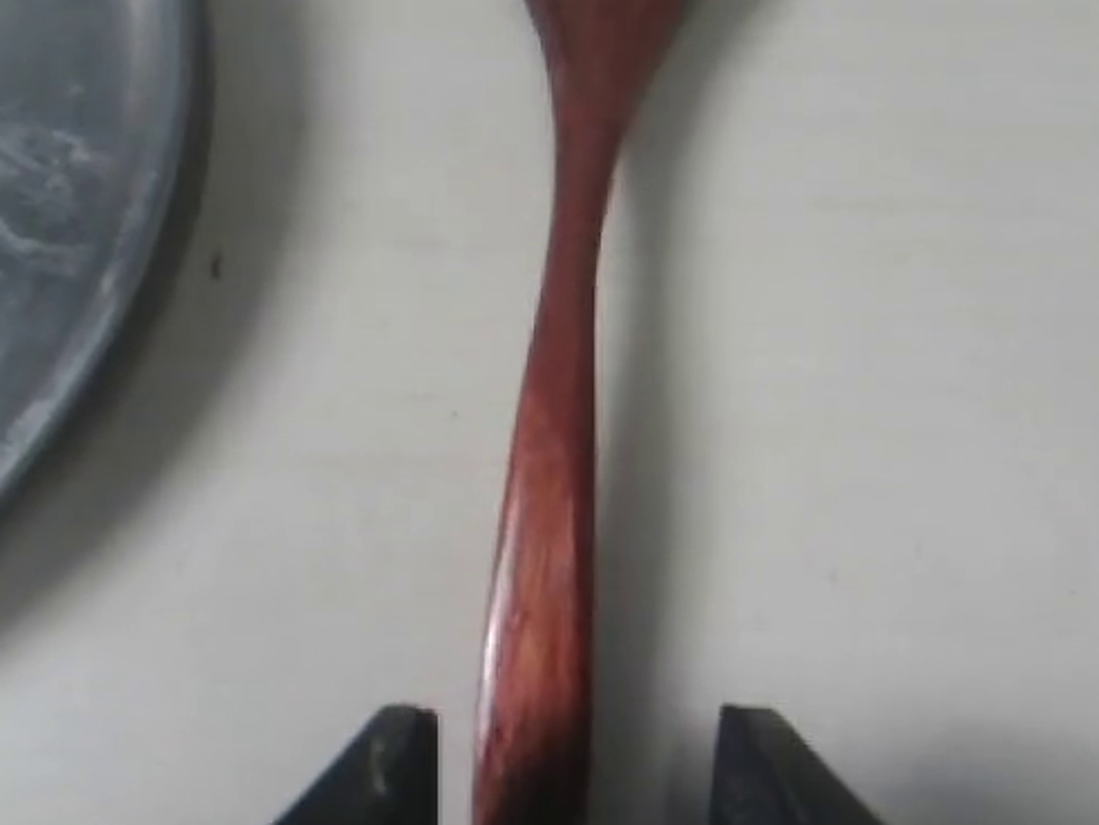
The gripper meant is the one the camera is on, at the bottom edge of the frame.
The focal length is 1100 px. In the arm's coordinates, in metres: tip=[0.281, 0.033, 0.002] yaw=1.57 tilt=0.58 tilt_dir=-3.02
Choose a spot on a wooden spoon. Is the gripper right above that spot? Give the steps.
Wooden spoon: pixel (601, 45)
Where the gripper would land: (589, 779)
Error right in the image ≈ 0.000 m
Error up in the image ≈ 0.106 m
Image right, in the arm's axes = (cos(yaw), sin(yaw)) = (cos(1.57), sin(1.57)) = (0.001, 1.000)
Image up, in the arm's axes = (-sin(yaw), cos(yaw)) = (-1.000, 0.001)
Move = error right · image right + error up · image up = 0.000 · (0.001, 1.000) + 0.106 · (-1.000, 0.001) = (-0.106, 0.000) m
Target = tip + move = (0.281, 0.033) + (-0.106, 0.000) = (0.175, 0.033) m
Distance to move = √((-0.106)² + 0.000²) = 0.106 m
Lined up (within 0.02 m)? 0.106 ≥ 0.02, so no
